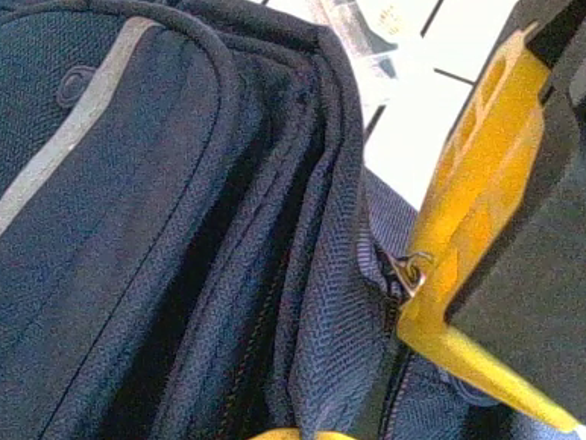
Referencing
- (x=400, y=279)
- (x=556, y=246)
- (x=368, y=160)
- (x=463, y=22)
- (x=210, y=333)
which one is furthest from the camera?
(x=463, y=22)

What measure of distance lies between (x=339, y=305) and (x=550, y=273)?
3.3 cm

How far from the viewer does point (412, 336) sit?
0.117 m

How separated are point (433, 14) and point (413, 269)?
0.962 ft

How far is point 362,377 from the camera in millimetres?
103

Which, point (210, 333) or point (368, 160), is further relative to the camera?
point (368, 160)

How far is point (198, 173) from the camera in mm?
136

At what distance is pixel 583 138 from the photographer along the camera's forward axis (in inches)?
3.11

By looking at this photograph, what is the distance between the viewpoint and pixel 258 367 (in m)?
0.113

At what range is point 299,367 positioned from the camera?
0.092 metres

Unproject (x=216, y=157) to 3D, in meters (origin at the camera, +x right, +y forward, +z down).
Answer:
(-0.017, 0.138, -0.014)

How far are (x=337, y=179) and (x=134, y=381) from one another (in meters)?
0.059

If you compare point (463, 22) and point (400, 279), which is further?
point (463, 22)

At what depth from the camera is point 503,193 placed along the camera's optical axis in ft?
0.317

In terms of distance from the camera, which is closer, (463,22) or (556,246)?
(556,246)

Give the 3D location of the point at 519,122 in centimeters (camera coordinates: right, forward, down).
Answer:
(4.6, 12.2, -2.0)

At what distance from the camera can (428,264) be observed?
135 mm

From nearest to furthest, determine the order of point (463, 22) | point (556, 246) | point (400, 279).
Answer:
point (556, 246), point (400, 279), point (463, 22)

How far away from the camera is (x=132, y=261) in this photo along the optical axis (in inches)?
5.06

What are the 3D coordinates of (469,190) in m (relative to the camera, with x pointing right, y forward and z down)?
(0.038, 0.130, -0.006)

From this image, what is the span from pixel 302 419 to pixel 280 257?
0.038m

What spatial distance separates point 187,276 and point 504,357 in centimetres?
6.7

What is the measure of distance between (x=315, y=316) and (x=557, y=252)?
37 millimetres
